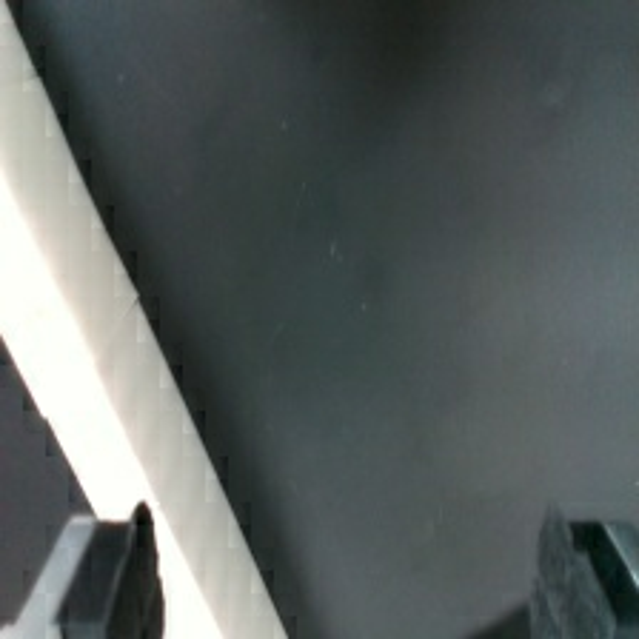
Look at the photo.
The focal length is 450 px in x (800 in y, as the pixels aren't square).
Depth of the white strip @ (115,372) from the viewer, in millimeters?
143 mm
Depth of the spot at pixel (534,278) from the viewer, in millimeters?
149 mm
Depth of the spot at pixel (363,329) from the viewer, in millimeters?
158 mm
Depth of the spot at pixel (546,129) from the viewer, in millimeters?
138 mm
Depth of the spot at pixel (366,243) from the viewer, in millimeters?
151 mm
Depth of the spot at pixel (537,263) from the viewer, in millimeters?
147 mm
